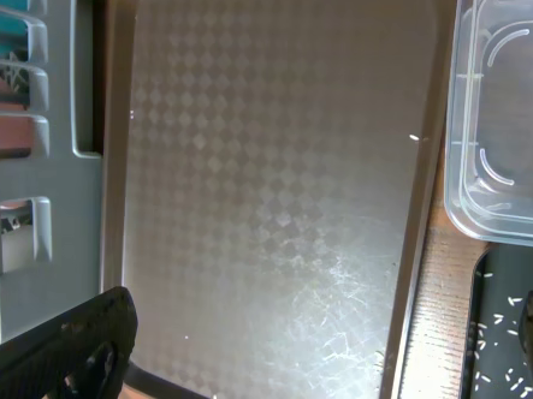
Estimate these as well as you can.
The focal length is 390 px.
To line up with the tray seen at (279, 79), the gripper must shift left.
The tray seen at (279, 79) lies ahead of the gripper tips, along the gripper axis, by 24.7cm.
